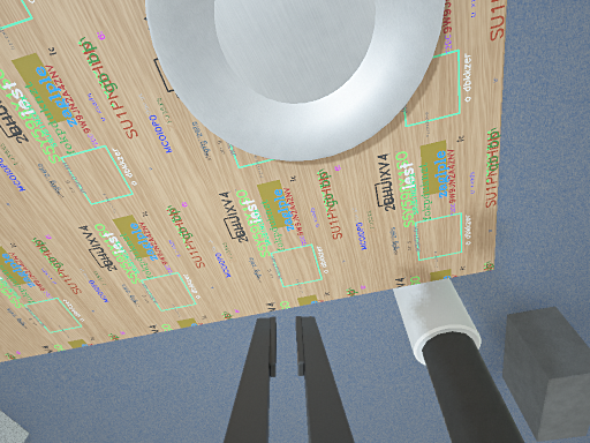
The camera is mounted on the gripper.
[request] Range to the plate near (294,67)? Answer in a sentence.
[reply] The camera's distance to the plate near (294,67) comes out to 31.3 centimetres.
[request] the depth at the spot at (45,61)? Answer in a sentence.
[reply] The spot at (45,61) sits 31.4 centimetres from the camera.
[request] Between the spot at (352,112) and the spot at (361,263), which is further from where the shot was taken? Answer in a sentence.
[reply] Checking the spot at (361,263) against the spot at (352,112), the farther from the camera turns out to be the spot at (361,263).
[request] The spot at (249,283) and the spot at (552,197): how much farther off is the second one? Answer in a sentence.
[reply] The difference in camera distance, the spot at (552,197) minus the spot at (249,283), is 94.6 centimetres.
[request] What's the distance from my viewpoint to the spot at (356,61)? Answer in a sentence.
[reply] From where the picture was taken, the spot at (356,61) is about 31.0 centimetres away.
